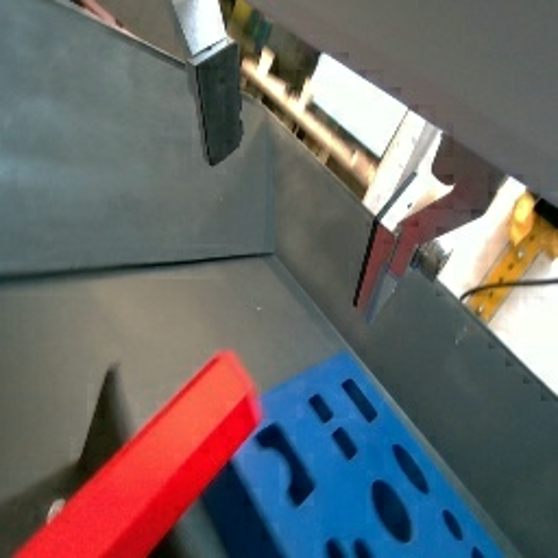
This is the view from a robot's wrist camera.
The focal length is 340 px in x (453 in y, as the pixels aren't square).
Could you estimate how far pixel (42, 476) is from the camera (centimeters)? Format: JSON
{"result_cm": 21.8}
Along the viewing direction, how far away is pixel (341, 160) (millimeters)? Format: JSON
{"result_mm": 2224}
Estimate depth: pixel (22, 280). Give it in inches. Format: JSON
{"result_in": 12.0}
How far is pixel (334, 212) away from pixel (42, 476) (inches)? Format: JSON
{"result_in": 18.9}
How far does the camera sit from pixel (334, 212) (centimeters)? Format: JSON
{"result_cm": 58.3}
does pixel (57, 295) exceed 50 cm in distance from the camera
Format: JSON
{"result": false}
